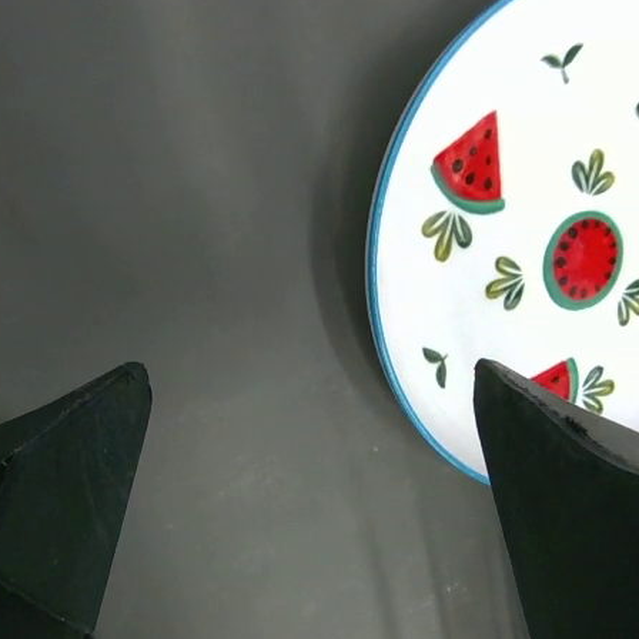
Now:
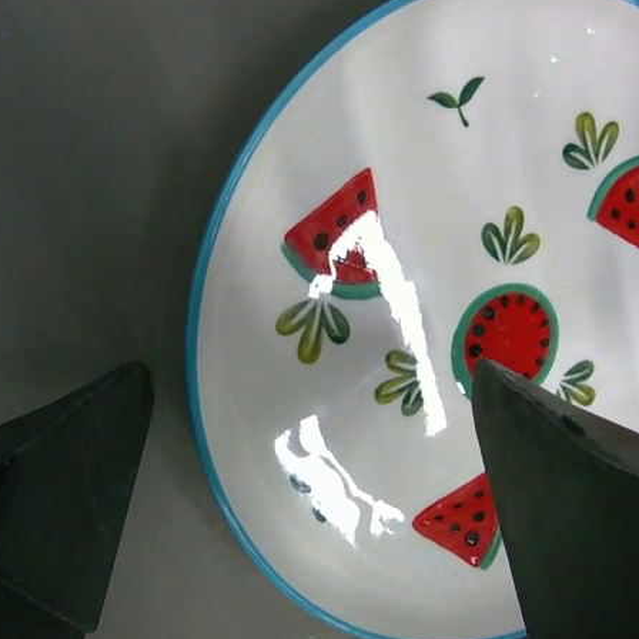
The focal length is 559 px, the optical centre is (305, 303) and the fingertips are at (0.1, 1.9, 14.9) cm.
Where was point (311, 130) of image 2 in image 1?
[459, 78]
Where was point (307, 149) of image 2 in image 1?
[454, 93]
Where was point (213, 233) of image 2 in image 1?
[392, 153]
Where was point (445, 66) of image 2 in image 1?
[556, 35]
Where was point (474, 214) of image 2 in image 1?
[567, 153]
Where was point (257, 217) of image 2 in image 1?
[415, 145]
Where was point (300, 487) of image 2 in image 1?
[428, 357]
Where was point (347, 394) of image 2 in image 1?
[466, 288]
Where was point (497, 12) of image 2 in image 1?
out of view
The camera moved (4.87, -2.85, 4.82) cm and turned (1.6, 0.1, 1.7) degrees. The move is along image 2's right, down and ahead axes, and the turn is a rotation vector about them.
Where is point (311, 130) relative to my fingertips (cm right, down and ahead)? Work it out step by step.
Same point in image 1: (459, 78)
Lens distortion: small
Without the rotation = (459, 78) rotated by (-1.6, -0.1, -1.7) degrees = (450, 92)
Parallax in x = 450 - 311 = 139 px
Pixels from centre = 450 - 305 = 145 px
Depth = (focal length · move right - pixels from centre · move ahead) / parallax = (559 · 4.87 - 145 · 4.82) / 139 = (2722.33 - 698.9) / 139 = 2023.43 / 139 = 14.6 cm
Right of the camera = (x - centre x) · depth / focal length = (311 - 305) · 14.6 / 559 = 0.2 cm
Down from the camera = (y - centre y) · depth / focal length = (130 - 303) · 14.6 / 559 = -4.5 cm
Offset = (right, down, depth) - fingertips = (0.2, -4.5, 14.6) - (0.1, 1.9, 14.9) = (0.1, -6.4, -0.3) cm
Between the fingers? no
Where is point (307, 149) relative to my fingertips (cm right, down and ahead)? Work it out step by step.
Same point in image 1: (454, 93)
Lens distortion: small
Without the rotation = (454, 93) rotated by (-1.6, -0.1, -1.7) degrees = (445, 106)
Parallax in x = 445 - 307 = 138 px
Pixels from centre = 445 - 305 = 140 px
Depth = (focal length · move right - pixels from centre · move ahead) / parallax = (559 · 4.87 - 140 · 4.82) / 138 = (2722.33 - 674.8) / 138 = 2047.53 / 138 = 14.8 cm
Right of the camera = (x - centre x) · depth / focal length = (307 - 305) · 14.8 / 559 = 0.1 cm
Down from the camera = (y - centre y) · depth / focal length = (149 - 303) · 14.8 / 559 = -4.1 cm
Offset = (right, down, depth) - fingertips = (0.1, -4.1, 14.8) - (0.1, 1.9, 14.9) = (0.0, -6.0, -0.1) cm
Between the fingers? no
